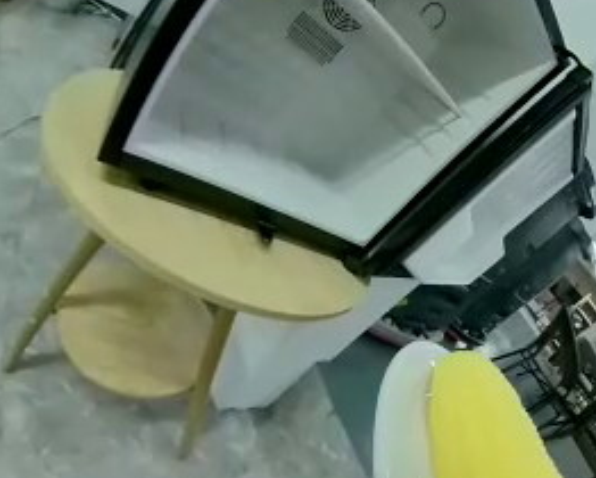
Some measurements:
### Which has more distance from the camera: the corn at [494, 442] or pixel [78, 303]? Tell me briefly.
Pixel [78, 303] is more distant.

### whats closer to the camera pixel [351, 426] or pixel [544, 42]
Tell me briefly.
Pixel [544, 42], I think.

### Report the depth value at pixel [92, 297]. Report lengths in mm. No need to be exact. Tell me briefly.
Estimated at 766 millimetres.

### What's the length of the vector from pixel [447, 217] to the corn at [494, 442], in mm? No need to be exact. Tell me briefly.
approx 469 millimetres

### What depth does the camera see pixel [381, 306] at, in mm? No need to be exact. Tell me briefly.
About 911 millimetres.

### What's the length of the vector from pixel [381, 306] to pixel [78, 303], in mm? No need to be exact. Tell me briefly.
737 millimetres

